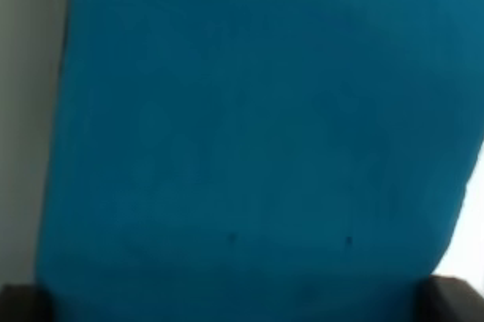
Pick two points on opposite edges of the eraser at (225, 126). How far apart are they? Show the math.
Actual size ≈ 4.9 cm
Edge pixels: (58, 110), (478, 152)
Apparent size = √((478 - 58)² + (152 - 110)²) = 422 px
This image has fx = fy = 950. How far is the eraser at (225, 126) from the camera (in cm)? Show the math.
Distance from the camera = focal length × actual size / apparent size = 950 × 4.9 / 422 = 11.0 cm
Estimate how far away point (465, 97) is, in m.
0.110
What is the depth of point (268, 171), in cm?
11.1
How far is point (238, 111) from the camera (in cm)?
10.9
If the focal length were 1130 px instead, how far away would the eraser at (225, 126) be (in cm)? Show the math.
Distance from the camera = focal length × actual size / apparent size = 1130 × 4.9 / 422 = 13.1 cm
